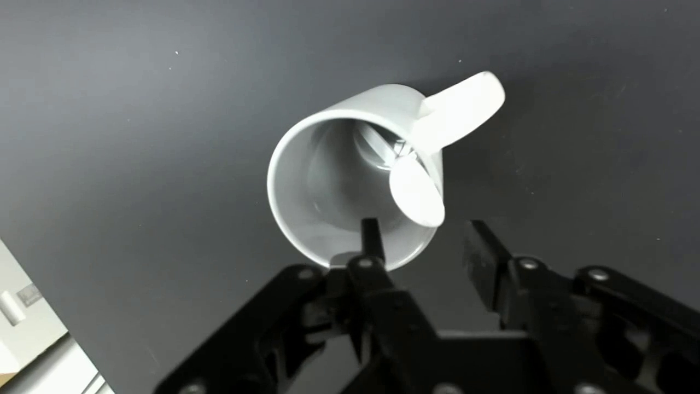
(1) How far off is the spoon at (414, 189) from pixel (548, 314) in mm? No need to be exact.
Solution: 96 mm
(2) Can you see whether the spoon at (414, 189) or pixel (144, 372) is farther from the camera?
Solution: Pixel (144, 372)
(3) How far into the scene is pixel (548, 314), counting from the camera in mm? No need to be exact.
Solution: 95 mm
